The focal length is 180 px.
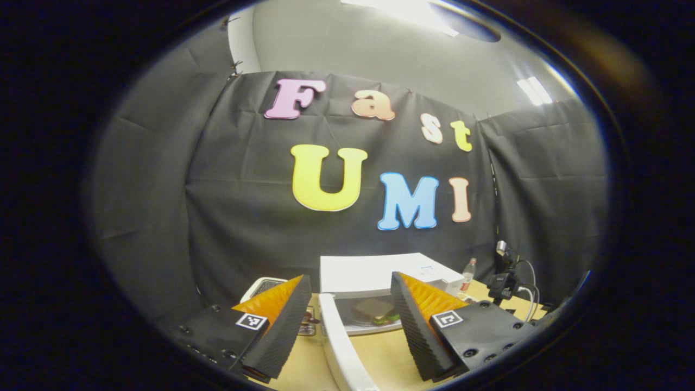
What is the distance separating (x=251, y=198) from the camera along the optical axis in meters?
0.646

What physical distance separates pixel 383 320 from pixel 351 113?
1.051m

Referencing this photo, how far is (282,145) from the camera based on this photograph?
2.337 ft

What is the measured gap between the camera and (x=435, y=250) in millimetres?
861

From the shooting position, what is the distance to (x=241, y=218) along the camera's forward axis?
2.048ft

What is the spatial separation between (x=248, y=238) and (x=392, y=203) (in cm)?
68.1

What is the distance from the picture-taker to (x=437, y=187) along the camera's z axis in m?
0.887

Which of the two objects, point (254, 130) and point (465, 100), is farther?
point (465, 100)

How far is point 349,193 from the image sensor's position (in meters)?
0.769

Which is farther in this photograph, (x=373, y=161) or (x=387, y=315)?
(x=373, y=161)

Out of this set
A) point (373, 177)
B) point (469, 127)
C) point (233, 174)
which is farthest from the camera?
point (469, 127)

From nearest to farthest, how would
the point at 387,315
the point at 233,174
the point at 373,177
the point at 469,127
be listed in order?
the point at 387,315 → the point at 233,174 → the point at 373,177 → the point at 469,127

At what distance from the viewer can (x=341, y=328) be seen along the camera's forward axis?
9.02 inches

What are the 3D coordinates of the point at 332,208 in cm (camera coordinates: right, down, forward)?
(-6.4, 4.5, 74.2)

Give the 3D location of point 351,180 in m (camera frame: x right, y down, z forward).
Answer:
(0.016, -0.100, 0.776)

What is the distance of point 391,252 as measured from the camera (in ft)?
2.688

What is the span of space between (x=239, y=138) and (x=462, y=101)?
7.325 feet

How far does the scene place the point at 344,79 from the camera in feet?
2.696

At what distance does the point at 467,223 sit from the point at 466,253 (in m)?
0.230

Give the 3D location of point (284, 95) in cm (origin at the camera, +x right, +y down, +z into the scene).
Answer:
(-33.6, -63.3, 72.9)

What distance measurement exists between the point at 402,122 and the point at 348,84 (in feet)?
1.365

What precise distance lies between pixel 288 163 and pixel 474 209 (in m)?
1.163

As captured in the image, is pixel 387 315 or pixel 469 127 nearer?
pixel 387 315
